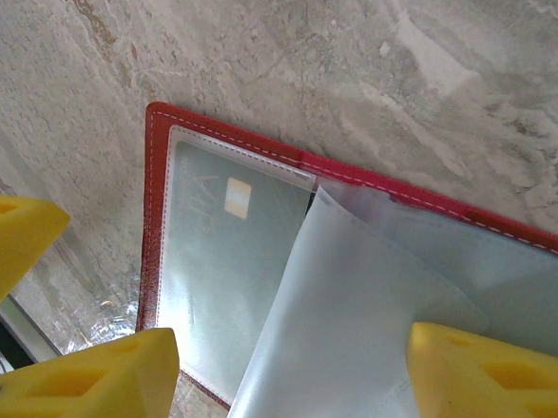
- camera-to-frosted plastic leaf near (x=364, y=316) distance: 10.4 centimetres
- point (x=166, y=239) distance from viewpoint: 14.5 centimetres
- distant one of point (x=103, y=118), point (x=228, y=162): point (x=103, y=118)
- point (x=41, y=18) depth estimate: 15.3 centimetres
